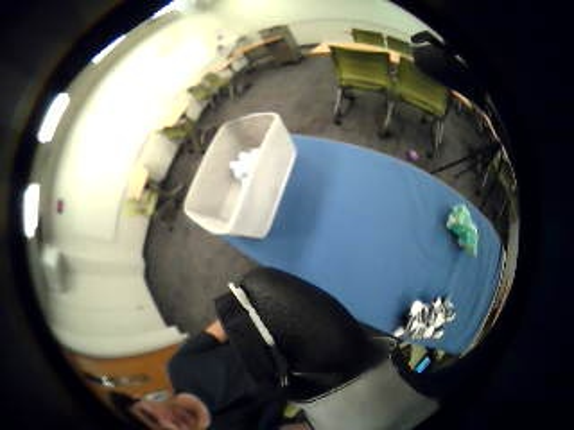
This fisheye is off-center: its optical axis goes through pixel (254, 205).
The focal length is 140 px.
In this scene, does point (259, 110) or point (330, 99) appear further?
point (259, 110)

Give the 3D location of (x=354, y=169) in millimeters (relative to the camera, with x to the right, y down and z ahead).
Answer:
(286, -106, 341)

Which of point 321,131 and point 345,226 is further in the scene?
point 321,131

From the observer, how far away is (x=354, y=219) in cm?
31.8

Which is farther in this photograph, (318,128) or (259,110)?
(259,110)

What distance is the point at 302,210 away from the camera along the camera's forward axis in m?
0.400

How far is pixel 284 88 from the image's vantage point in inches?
68.69

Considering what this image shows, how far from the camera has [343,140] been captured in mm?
1110

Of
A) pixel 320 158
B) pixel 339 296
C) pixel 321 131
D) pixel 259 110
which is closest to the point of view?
pixel 339 296

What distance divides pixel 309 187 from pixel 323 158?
0.107m

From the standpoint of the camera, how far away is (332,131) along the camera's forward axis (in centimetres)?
118.4

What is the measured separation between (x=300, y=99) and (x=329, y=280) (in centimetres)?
206.4

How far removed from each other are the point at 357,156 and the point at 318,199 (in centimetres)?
18.3

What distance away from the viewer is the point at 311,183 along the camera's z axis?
404 millimetres

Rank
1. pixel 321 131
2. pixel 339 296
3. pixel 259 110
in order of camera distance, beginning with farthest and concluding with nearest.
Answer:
pixel 259 110, pixel 321 131, pixel 339 296

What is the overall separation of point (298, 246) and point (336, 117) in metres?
1.488

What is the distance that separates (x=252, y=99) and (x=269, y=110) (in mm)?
653

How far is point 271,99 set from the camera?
1793 mm

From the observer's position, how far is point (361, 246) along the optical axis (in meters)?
0.293

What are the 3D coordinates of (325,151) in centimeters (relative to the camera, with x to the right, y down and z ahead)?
(22.7, -17.6, 40.1)

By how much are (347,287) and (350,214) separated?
195 millimetres

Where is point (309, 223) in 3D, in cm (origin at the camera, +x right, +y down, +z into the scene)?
(15.5, 5.0, 38.1)

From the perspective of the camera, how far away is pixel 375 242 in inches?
10.79
